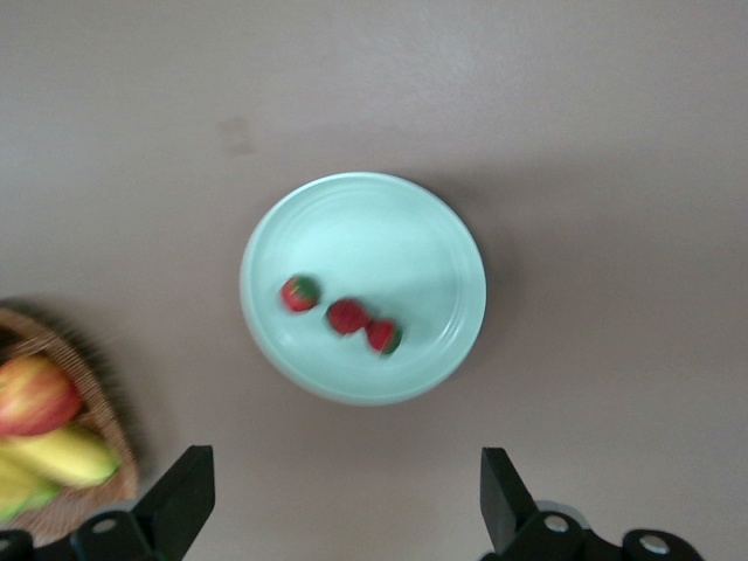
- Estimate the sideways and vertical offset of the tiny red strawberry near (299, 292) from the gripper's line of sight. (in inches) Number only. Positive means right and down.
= (-2.2, -1.5)
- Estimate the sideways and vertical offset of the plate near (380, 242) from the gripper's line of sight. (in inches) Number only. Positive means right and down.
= (0.5, -3.1)
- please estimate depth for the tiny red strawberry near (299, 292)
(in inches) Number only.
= 15.0
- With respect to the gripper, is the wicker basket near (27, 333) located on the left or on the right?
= left
